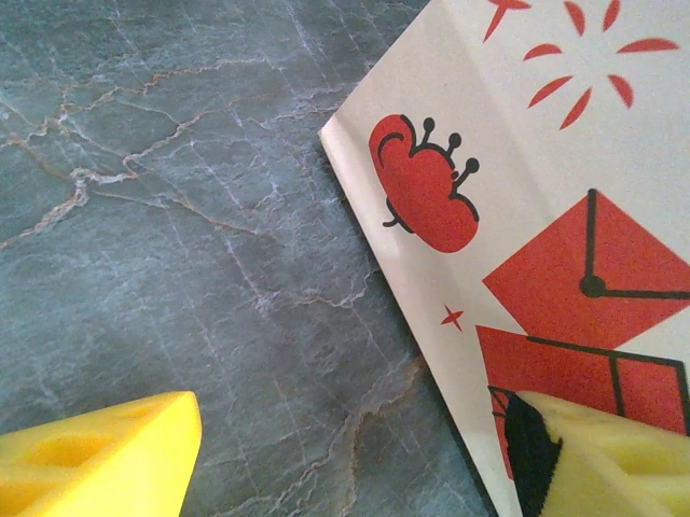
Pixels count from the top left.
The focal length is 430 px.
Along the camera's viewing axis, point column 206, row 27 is 0.130 metres out.
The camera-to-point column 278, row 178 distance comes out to 0.127 metres.
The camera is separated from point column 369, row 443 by 0.117 metres.
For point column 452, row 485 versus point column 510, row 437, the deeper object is point column 452, row 485.
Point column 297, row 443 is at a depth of 0.108 metres.
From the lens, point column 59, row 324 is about 0.092 metres away.
